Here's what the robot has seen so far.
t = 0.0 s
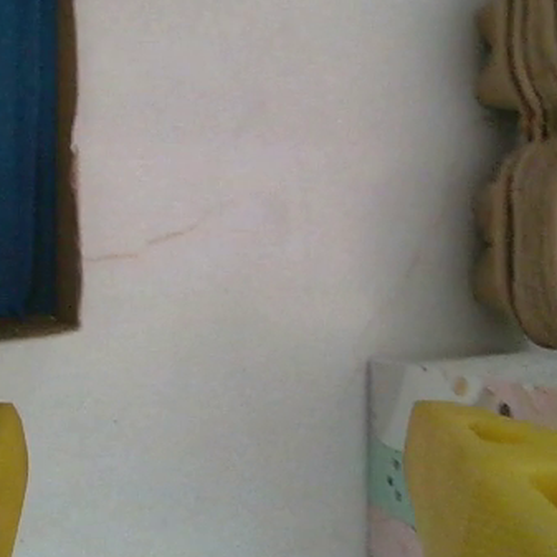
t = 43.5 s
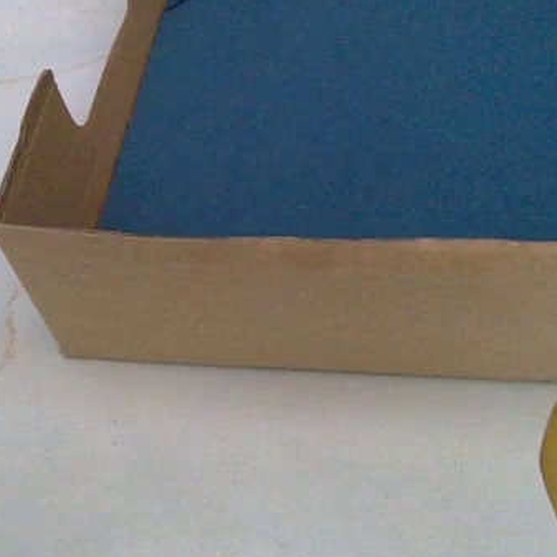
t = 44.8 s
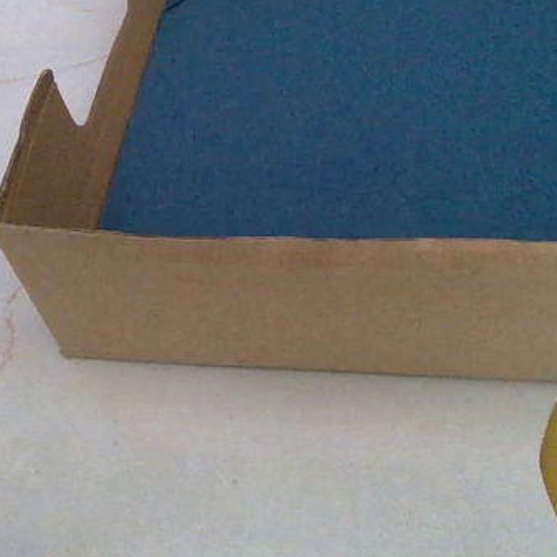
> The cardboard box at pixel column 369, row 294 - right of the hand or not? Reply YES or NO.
YES
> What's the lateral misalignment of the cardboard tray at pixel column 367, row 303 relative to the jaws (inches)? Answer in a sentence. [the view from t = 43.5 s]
Compared with the fingertips, the cardboard tray at pixel column 367, row 303 sits off to the side by 1.3 inches right.
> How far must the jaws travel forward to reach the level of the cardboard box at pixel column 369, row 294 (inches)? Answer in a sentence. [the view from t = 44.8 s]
Measured along the approach axis, the fingertips are short of the cardboard box at pixel column 369, row 294 by 1.7 inches.
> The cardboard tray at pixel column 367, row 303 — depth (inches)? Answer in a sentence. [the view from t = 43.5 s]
The cardboard tray at pixel column 367, row 303 has a depth from the camera of 5.4 inches.
